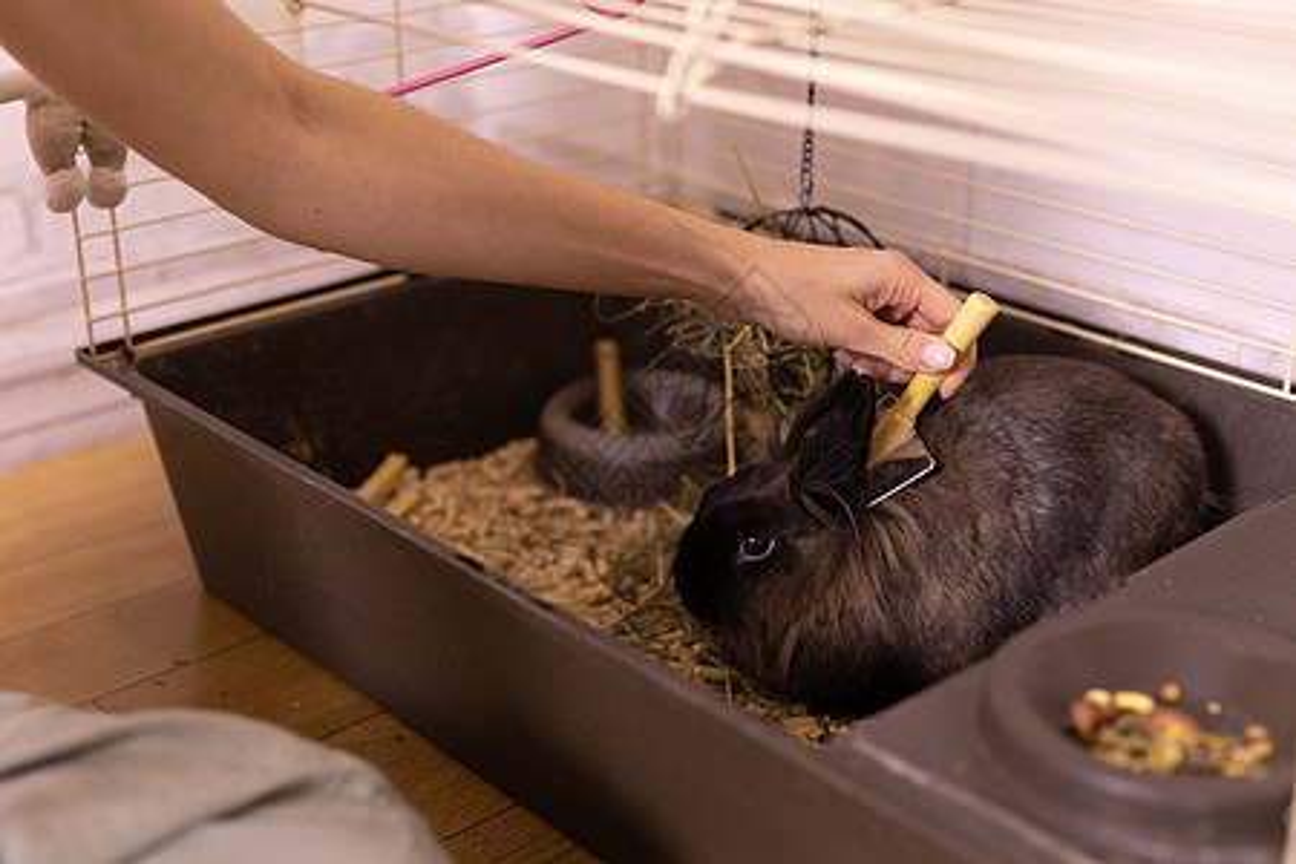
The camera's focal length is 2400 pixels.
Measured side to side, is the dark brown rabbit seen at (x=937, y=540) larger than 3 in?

yes

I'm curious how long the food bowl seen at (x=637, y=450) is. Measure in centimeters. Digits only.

12.8

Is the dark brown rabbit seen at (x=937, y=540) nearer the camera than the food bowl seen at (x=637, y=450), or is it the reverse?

dark brown rabbit

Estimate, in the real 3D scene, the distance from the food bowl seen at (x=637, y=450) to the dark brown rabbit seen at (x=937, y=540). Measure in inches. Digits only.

13.4

